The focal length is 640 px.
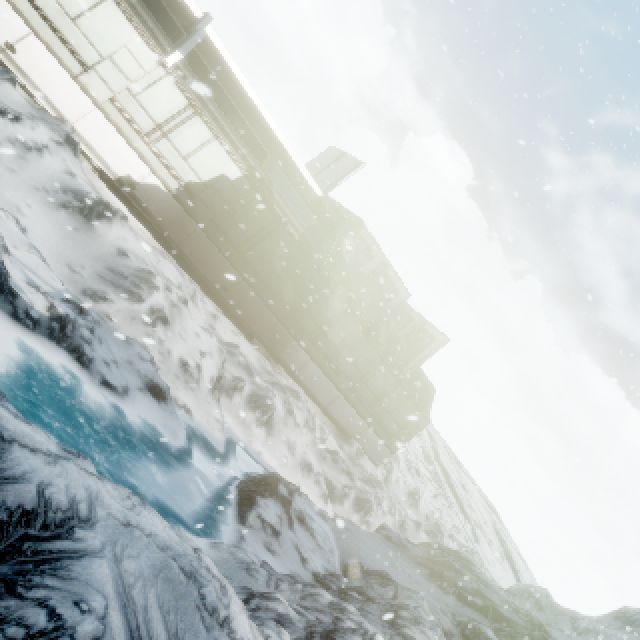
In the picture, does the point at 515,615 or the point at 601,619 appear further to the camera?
the point at 601,619

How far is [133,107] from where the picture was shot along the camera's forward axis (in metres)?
16.0

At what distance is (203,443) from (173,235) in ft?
24.0

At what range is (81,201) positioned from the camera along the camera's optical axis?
1257 cm

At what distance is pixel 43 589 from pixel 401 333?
21.9 metres

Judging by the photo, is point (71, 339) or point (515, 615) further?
point (515, 615)

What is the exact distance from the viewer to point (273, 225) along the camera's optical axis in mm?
18207

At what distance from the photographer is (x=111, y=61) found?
15485mm

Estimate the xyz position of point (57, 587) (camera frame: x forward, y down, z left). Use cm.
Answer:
(255, 97, 91)

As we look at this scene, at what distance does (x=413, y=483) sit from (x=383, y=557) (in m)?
16.0

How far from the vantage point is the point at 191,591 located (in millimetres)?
3170

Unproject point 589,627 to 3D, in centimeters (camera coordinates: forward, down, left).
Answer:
(2949, 1501, -1321)

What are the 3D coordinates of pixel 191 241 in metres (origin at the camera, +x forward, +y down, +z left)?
(17.69, -2.08, 3.17)

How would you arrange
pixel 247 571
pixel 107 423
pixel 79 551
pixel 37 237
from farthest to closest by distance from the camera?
pixel 37 237 → pixel 107 423 → pixel 247 571 → pixel 79 551

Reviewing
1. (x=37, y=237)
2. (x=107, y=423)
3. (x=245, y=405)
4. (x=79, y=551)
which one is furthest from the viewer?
(x=245, y=405)

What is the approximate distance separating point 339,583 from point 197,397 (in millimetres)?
4220

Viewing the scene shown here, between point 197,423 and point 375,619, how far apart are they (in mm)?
4864

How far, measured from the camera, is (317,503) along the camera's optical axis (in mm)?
15691

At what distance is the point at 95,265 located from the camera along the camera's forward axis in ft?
39.5

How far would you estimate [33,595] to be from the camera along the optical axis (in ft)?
8.13

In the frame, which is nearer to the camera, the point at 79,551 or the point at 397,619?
the point at 79,551

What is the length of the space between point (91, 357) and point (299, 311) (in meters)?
10.6

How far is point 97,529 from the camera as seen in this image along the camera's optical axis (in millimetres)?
2979
